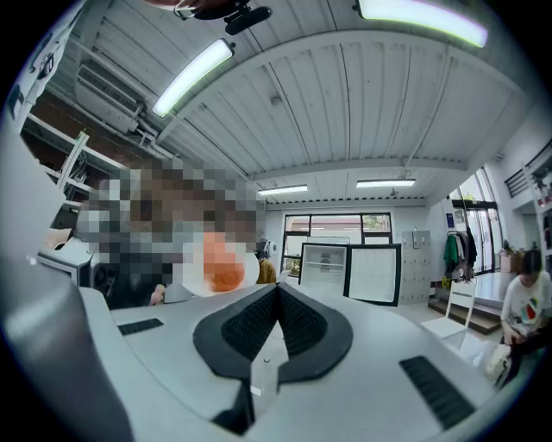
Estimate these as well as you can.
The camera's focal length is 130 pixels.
* **the spot at (260, 252) camera depth:** 10 ft
* **depth at the spot at (276, 161):** 8 ft
* **line length the spot at (276, 161) to the spot at (330, 132):** 4 ft
* **the spot at (298, 218) observed depth:** 15 ft
